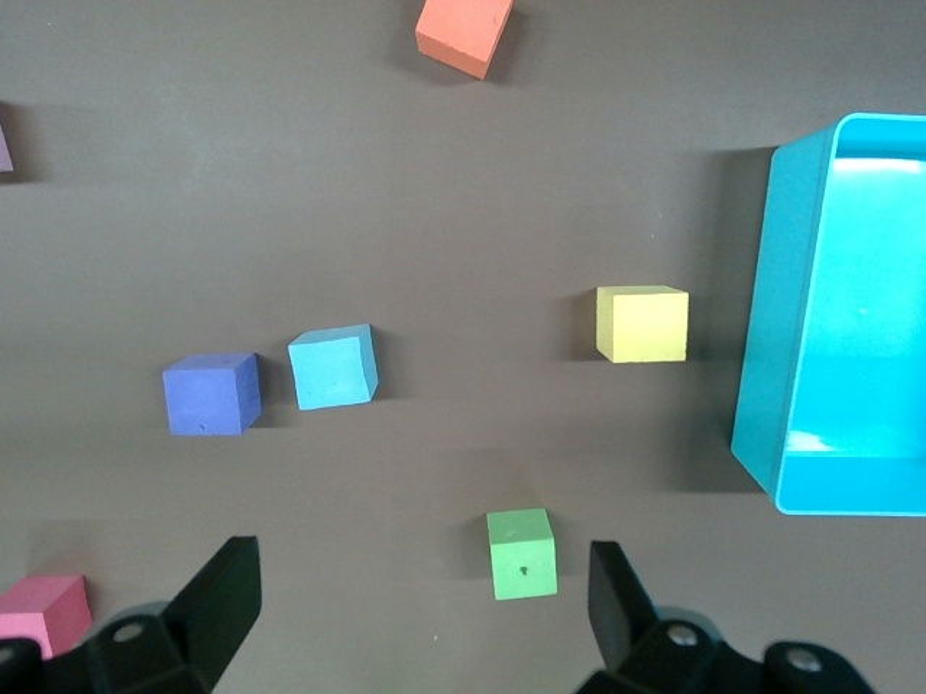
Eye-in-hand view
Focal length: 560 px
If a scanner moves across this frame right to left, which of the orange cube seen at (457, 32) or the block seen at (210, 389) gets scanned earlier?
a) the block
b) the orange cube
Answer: b
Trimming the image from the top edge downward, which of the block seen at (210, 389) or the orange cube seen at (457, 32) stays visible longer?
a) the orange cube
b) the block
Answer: b
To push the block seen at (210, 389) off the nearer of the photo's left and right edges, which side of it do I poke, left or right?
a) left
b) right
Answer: b
